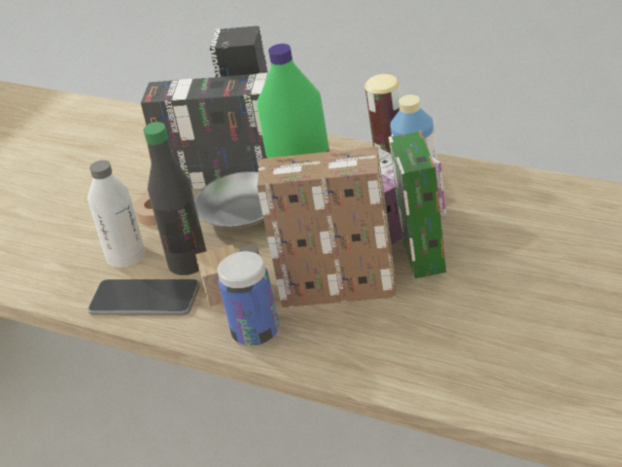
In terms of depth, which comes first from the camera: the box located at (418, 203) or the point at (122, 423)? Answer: box located at (418, 203)
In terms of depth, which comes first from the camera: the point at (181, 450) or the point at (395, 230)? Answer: point at (395, 230)
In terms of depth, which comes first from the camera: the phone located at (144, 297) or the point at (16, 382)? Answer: phone located at (144, 297)
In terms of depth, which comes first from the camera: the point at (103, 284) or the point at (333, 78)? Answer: point at (103, 284)
